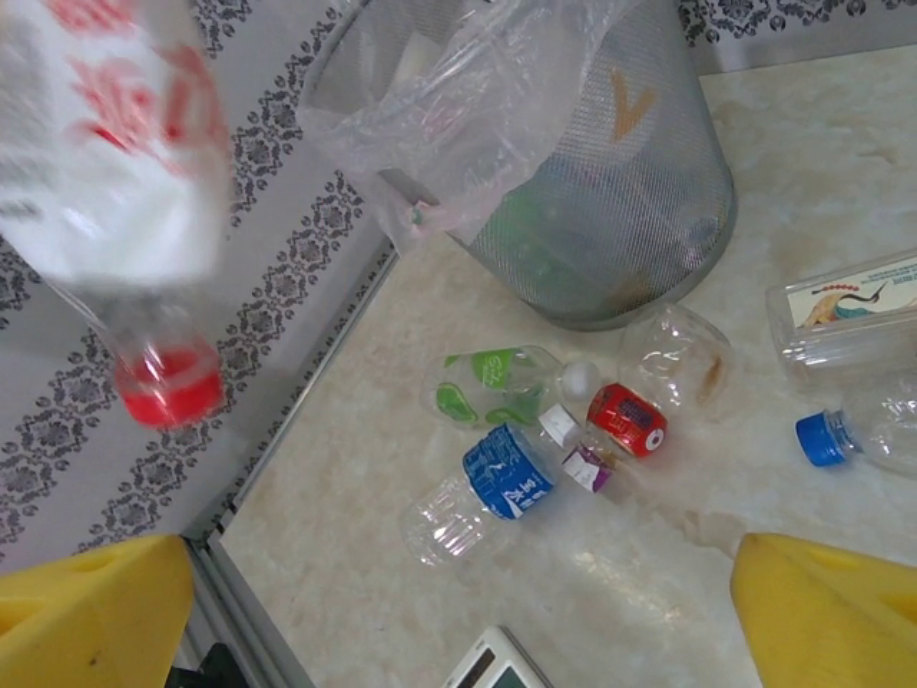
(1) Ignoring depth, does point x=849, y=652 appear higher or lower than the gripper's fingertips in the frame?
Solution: lower
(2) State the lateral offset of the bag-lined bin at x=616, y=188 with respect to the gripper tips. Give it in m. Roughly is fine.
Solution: 0.11 m to the right
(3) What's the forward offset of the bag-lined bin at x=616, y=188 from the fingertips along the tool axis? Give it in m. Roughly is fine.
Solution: 0.31 m
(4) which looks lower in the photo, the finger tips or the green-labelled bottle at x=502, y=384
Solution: the finger tips
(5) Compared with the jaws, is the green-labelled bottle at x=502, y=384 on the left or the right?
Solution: right
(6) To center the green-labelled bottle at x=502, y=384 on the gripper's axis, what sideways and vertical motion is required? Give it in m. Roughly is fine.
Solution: 0.04 m to the right; 0.15 m down
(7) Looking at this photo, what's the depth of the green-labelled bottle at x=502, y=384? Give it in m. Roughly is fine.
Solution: 0.46 m
